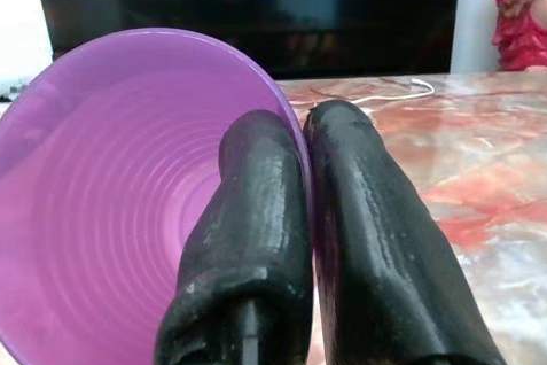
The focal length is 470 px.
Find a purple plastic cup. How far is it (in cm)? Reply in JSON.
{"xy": [98, 175], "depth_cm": 12.8}
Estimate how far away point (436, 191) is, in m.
0.440
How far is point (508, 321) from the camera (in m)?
0.277
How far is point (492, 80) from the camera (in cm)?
94.5
